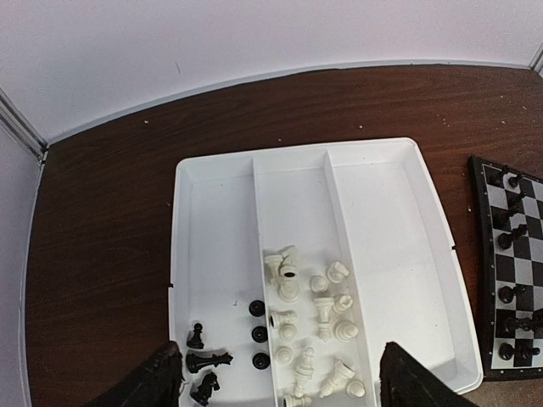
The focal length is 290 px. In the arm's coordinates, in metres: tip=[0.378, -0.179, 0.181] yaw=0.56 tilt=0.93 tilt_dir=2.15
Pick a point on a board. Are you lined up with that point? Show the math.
Board: pixel (512, 267)
Going straight down, the gripper lands at: (286, 357)
Error right in the image ≈ 0.261 m
Error up in the image ≈ 0.068 m
Image right, in the arm's axes = (cos(yaw), sin(yaw)) = (cos(0.56), sin(0.56)) = (0.847, 0.531)
Image up, in the arm's axes = (-sin(yaw), cos(yaw)) = (-0.531, 0.847)
Move = error right × image right + error up × image up = 0.261 × (0.847, 0.531) + 0.068 × (-0.531, 0.847) = (0.185, 0.196) m
New position = tip + move = (0.378, -0.179) + (0.185, 0.196) = (0.563, 0.017) m
Distance to move = √(0.185² + 0.196²) = 0.270 m
Lined up (within 0.02 m)? 0.270 ≥ 0.02, so no
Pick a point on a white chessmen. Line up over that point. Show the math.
White chessmen: pixel (342, 373)
Going straight down, the gripper lands at: (286, 357)
Error right in the image ≈ 0.049 m
Error up in the image ≈ -0.016 m
Image right, in the arm's axes = (cos(yaw), sin(yaw)) = (cos(0.56), sin(0.56)) = (0.847, 0.531)
Image up, in the arm's axes = (-sin(yaw), cos(yaw)) = (-0.531, 0.847)
Move = error right × image right + error up × image up = 0.049 × (0.847, 0.531) + (-0.016) × (-0.531, 0.847) = (0.050, 0.012) m
New position = tip + move = (0.378, -0.179) + (0.050, 0.012) = (0.428, -0.167) m
Distance to move = √(0.050² + 0.012²) = 0.051 m
Lined up to begin with (within 0.02 m)? 0.051 ≥ 0.02, so no
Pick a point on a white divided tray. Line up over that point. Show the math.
White divided tray: pixel (355, 203)
Going straight down, the gripper lands at: (286, 357)
Error right in the image ≈ 0.075 m
Error up in the image ≈ 0.158 m
Image right, in the arm's axes = (cos(yaw), sin(yaw)) = (cos(0.56), sin(0.56)) = (0.847, 0.531)
Image up, in the arm's axes = (-sin(yaw), cos(yaw)) = (-0.531, 0.847)
Move = error right × image right + error up × image up = 0.075 × (0.847, 0.531) + 0.158 × (-0.531, 0.847) = (-0.020, 0.174) m
New position = tip + move = (0.378, -0.179) + (-0.020, 0.174) = (0.358, -0.005) m
Distance to move = √((-0.020)² + 0.174²) = 0.175 m
Lined up to begin with (within 0.02 m)? 0.175 ≥ 0.02, so no
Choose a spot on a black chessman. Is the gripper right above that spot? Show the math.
Black chessman: pixel (200, 396)
Going straight down, the gripper lands at: (286, 357)
Error right in the image ≈ -0.075 m
Error up in the image ≈ -0.040 m
Image right, in the arm's axes = (cos(yaw), sin(yaw)) = (cos(0.56), sin(0.56)) = (0.847, 0.531)
Image up, in the arm's axes = (-sin(yaw), cos(yaw)) = (-0.531, 0.847)
Move = error right × image right + error up × image up = -0.075 × (0.847, 0.531) + (-0.040) × (-0.531, 0.847) = (-0.042, -0.074) m
New position = tip + move = (0.378, -0.179) + (-0.042, -0.074) = (0.336, -0.253) m
Distance to move = √((-0.042)² + (-0.074)²) = 0.085 m
Lined up (within 0.02 m)? 0.085 ≥ 0.02, so no
